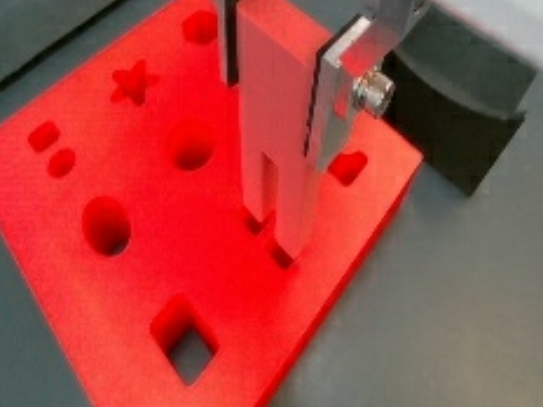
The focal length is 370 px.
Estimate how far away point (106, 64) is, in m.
0.29
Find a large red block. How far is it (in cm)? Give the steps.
Location: (115, 197)
Opposite edges: (20, 115), (308, 336)
Size in pixels = sqrt((308 - 20)^2 + (336 - 115)^2) = 363 px
True size: about 23.2 cm
Distance = focal length * true size / size in pixels = 370 * 23.2 / 363 = 23.6 cm
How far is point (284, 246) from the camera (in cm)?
18.9
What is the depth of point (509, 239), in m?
0.28
